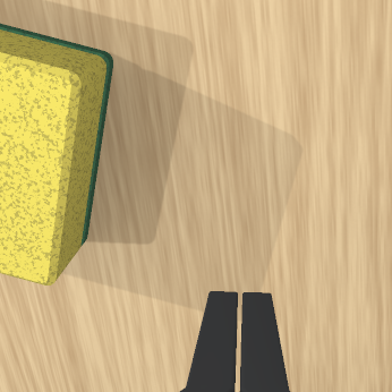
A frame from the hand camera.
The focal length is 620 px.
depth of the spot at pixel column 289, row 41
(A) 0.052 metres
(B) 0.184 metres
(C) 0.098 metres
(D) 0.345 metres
(B) 0.184 metres
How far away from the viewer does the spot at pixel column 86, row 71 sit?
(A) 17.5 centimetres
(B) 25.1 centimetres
(A) 17.5 centimetres
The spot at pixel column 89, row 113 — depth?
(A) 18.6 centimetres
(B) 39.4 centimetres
(A) 18.6 centimetres
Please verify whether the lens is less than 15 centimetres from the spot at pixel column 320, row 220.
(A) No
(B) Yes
(A) No
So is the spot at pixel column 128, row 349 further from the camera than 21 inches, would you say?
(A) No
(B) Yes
(A) No
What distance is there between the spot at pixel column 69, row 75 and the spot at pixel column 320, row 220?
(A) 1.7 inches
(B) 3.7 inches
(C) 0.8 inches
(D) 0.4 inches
(B) 3.7 inches
